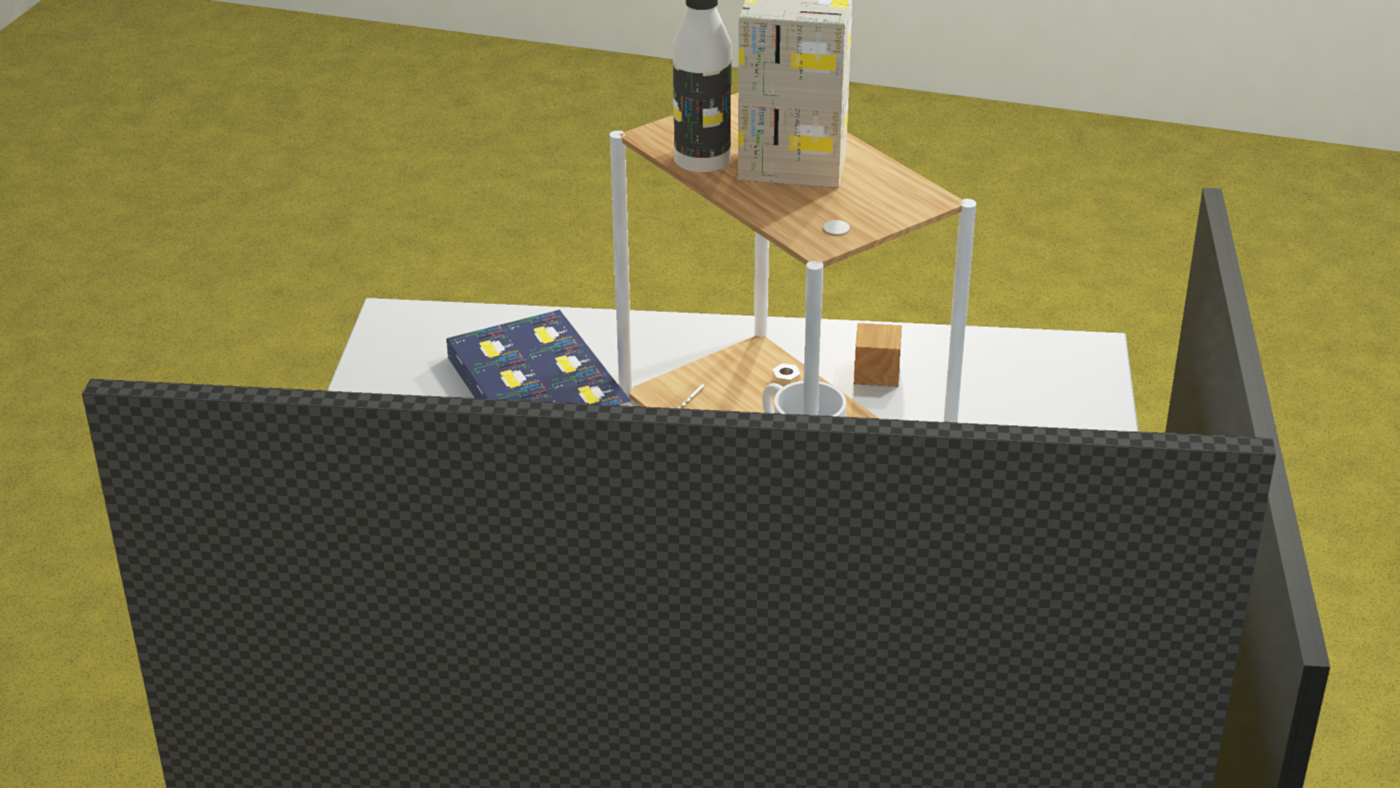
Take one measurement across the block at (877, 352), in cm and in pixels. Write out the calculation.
Actual span ≈ 6.5 cm
Endpoints: (875, 385), (879, 324)
Apparent span = √((879 − 875)² + (385 − 324)²) = 61 px
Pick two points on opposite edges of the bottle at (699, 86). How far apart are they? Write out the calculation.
Actual span ≈ 5.3 cm
Endpoints: (673, 86), (730, 86)
Apparent span = 730 − 673 = 57 px
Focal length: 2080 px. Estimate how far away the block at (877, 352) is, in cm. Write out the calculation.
Depth = focal length × actual span / apparent span = 2080 × 6.5 / 61 = 221.6 cm
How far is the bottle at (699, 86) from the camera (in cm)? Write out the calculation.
Depth = focal length × actual span / apparent span = 2080 × 5.3 / 57 = 193.4 cm
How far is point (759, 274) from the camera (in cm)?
225.0
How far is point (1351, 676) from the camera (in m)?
3.06
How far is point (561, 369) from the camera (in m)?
2.21
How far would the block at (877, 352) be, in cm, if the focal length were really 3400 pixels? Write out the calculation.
Depth = focal length × actual span / apparent span = 3400 × 6.5 / 61 = 362.3 cm
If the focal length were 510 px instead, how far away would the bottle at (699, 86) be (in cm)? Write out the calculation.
Depth = focal length × actual span / apparent span = 510 × 5.3 / 57 = 47.4 cm
